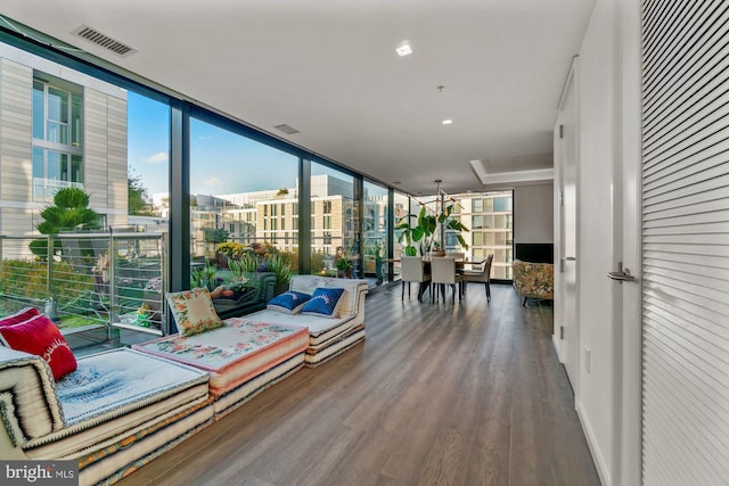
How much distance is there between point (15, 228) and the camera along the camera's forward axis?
2.20 metres

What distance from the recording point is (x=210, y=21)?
1918mm

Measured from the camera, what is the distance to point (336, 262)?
5.82 m

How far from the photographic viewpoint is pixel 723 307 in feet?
2.64

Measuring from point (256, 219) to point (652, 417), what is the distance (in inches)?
152

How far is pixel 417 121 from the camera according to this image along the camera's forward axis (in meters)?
3.54

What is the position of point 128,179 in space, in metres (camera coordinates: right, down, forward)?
(-2.04, -0.55, 2.79)

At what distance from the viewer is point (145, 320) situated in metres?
2.98

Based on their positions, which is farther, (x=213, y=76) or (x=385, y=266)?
(x=385, y=266)

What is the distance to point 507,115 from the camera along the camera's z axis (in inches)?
133

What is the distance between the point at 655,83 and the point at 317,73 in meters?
2.11

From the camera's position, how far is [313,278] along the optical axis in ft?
13.3

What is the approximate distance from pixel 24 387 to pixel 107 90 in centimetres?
243

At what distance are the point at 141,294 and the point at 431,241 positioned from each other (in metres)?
5.58

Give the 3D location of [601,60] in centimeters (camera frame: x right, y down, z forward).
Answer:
(122, -93, 165)

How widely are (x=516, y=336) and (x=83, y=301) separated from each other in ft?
14.3

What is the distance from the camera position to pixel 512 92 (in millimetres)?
2855

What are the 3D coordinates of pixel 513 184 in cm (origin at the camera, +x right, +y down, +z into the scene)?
(334, -131, 725)

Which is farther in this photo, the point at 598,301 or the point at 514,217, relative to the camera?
the point at 514,217

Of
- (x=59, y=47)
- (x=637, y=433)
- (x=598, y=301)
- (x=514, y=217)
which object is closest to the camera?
(x=637, y=433)

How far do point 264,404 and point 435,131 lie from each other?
334 centimetres

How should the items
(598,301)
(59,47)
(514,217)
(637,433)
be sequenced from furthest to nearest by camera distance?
(514,217), (59,47), (598,301), (637,433)

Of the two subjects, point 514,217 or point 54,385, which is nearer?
point 54,385
